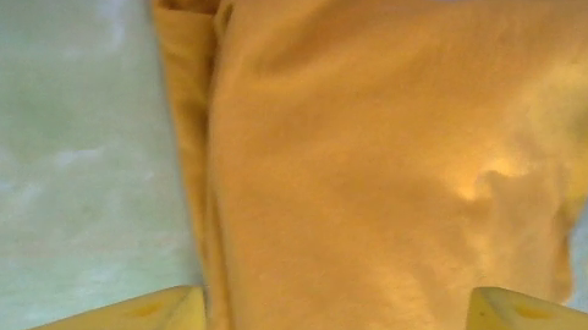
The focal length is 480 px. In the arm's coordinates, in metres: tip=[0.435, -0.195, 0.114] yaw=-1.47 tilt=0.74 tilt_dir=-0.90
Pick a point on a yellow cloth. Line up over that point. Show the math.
Yellow cloth: pixel (394, 149)
Where the gripper would land: (171, 181)
Gap right in the picture ≈ 0.079 m
Gap up in the picture ≈ 0.009 m
Picture right, in the arm's axes = (cos(yaw), sin(yaw)) = (cos(-1.47), sin(-1.47)) = (0.101, -0.995)
Picture up, in the arm's axes = (-sin(yaw), cos(yaw)) = (0.995, 0.101)
Move = gap right × picture right + gap up × picture up = 0.079 × (0.101, -0.995) + 0.009 × (0.995, 0.101) = (0.017, -0.078) m
New position = tip + move = (0.435, -0.195) + (0.017, -0.078) = (0.452, -0.273) m
Distance to move = √(0.017² + (-0.078)²) = 0.080 m
Lined up to begin with (within 0.02 m)? 0.080 ≥ 0.02, so no
